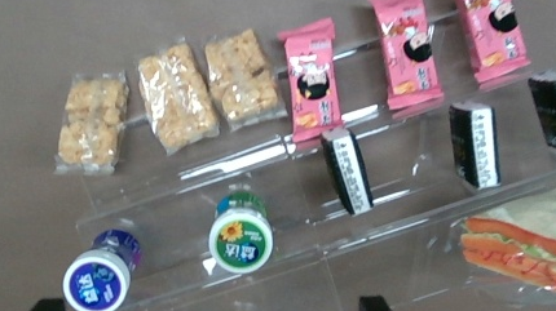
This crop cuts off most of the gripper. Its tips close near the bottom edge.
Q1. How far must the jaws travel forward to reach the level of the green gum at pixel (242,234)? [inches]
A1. 10.7

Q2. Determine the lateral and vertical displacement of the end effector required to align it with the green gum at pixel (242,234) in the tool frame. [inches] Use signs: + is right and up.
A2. (0.1, -2.8)

